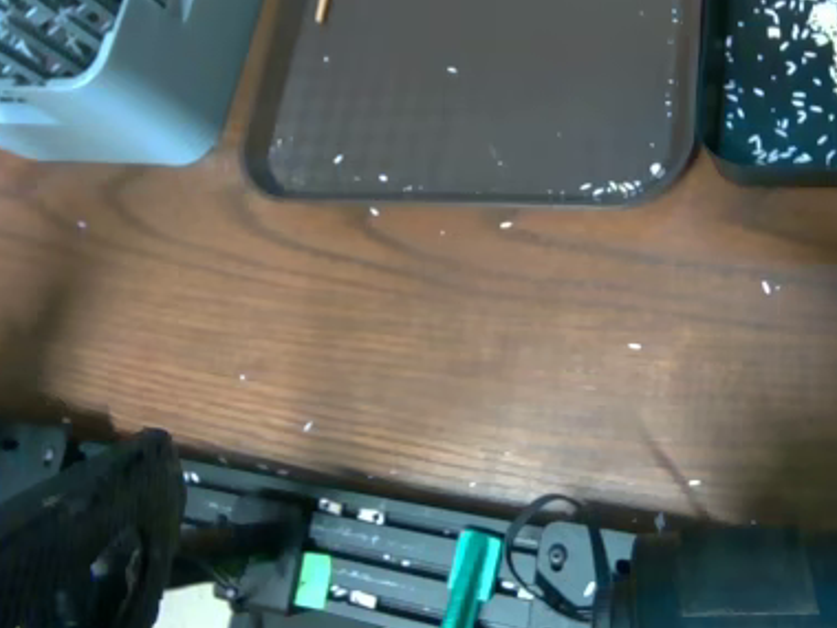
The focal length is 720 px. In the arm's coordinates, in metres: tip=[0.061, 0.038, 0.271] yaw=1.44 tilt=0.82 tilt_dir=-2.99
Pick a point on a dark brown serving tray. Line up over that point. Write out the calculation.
Dark brown serving tray: at (490, 42)
Where the gripper would land: (690, 499)
Error right in the picture ≈ -0.108 m
Error up in the picture ≈ 0.277 m
Picture right, in the arm's axes = (cos(yaw), sin(yaw)) = (cos(1.44), sin(1.44)) = (0.130, 0.991)
Picture up, in the arm's axes = (-sin(yaw), cos(yaw)) = (-0.991, 0.130)
Move = error right × picture right + error up × picture up = -0.108 × (0.130, 0.991) + 0.277 × (-0.991, 0.130) = (-0.289, -0.071) m
Target = tip + move = (0.061, 0.038) + (-0.289, -0.071) = (-0.228, -0.033) m
Distance to move = √((-0.289)² + (-0.071)²) = 0.298 m
Lined up to begin with (within 0.02 m)? 0.298 ≥ 0.02, so no
